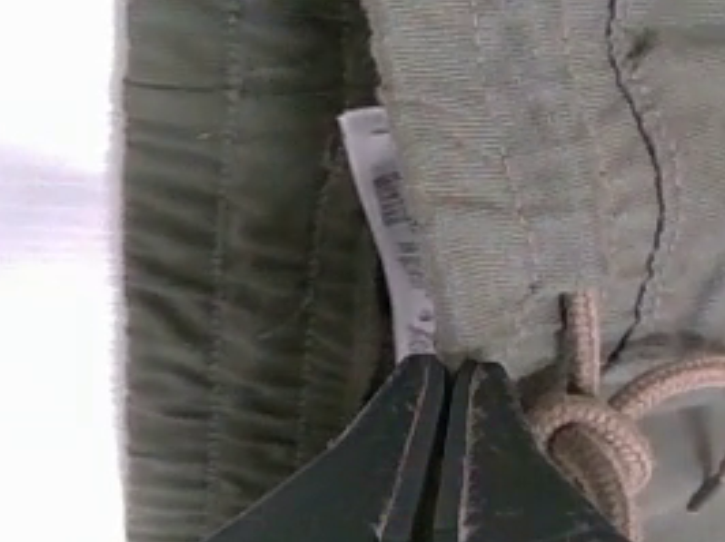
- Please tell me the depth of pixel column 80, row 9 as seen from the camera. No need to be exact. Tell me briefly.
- 7 inches, roughly.
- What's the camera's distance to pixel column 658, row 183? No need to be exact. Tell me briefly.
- The camera is 8 inches from pixel column 658, row 183.
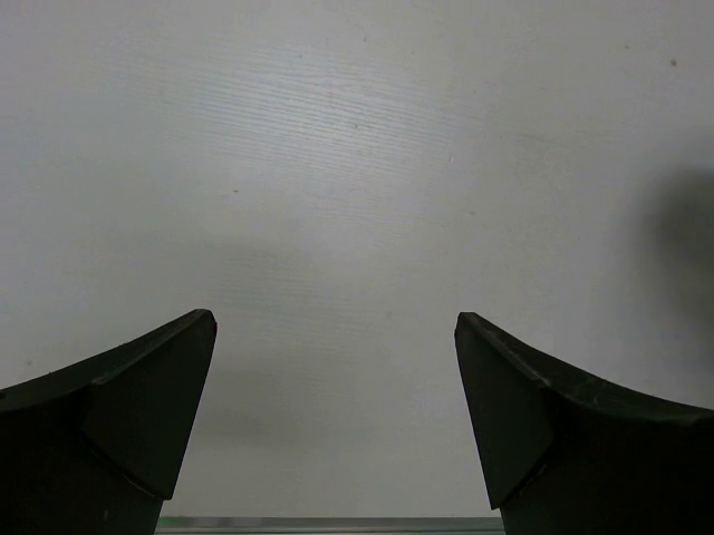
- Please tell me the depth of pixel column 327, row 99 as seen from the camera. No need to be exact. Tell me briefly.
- 14 inches, roughly.
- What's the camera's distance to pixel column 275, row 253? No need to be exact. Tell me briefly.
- The camera is 15 inches from pixel column 275, row 253.
